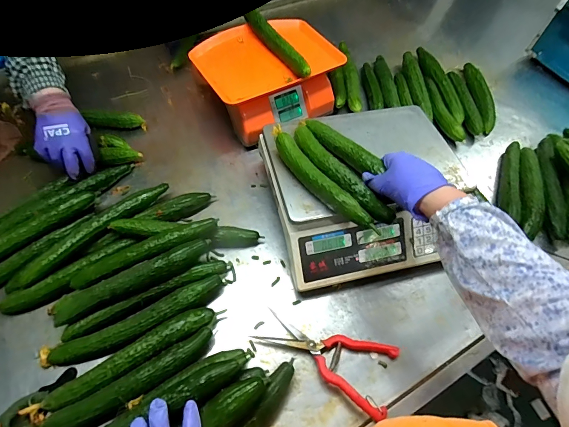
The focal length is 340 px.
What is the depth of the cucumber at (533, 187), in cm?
68.8
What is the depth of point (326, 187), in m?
0.512
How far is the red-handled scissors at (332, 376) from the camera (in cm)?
50.8
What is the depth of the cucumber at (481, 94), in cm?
86.2
